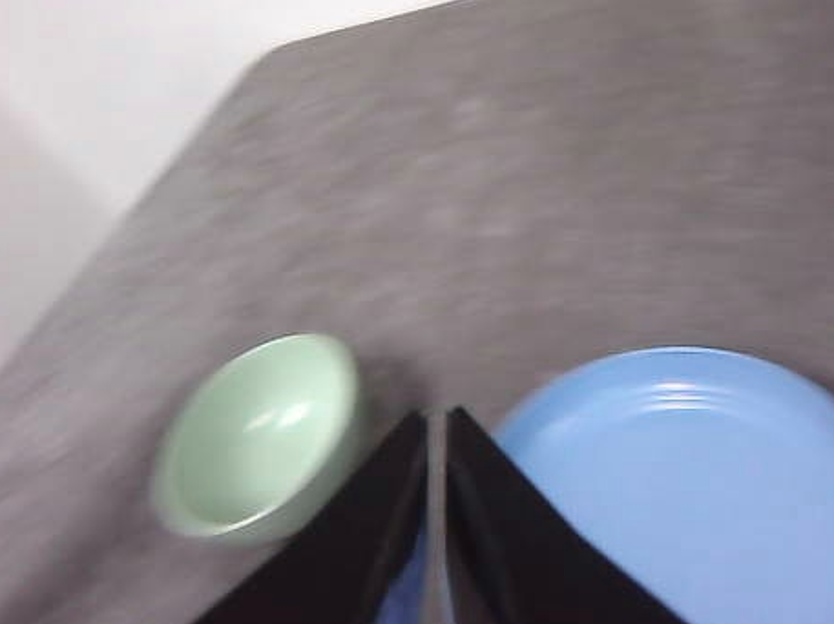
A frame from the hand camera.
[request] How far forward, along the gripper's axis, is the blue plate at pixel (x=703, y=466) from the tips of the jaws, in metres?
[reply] 0.225 metres
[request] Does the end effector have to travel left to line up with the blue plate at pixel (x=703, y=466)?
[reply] No
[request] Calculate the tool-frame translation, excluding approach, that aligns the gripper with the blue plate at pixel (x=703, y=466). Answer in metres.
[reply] Right by 0.129 metres / down by 0.172 metres
